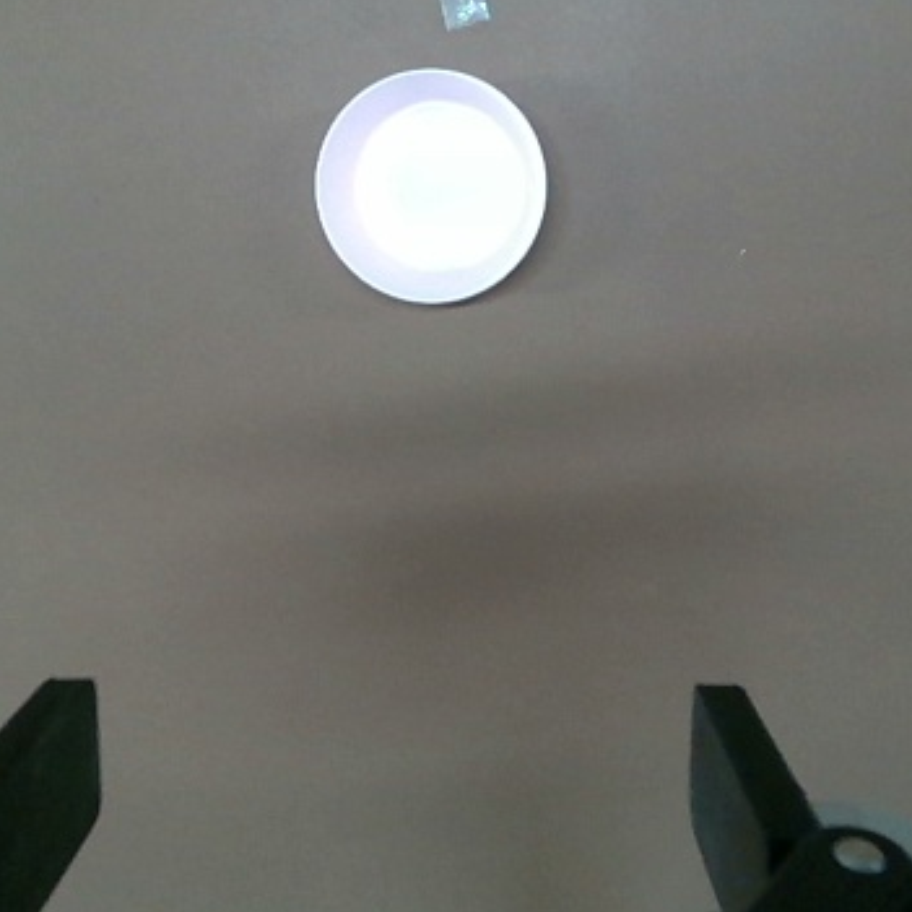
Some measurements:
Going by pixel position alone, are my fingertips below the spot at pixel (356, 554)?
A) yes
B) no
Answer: A
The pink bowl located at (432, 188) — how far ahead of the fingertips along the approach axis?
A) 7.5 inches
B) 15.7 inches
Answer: B
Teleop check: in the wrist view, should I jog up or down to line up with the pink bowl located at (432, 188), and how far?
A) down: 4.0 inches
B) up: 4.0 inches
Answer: B
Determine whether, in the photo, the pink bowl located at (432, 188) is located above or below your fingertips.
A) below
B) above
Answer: B
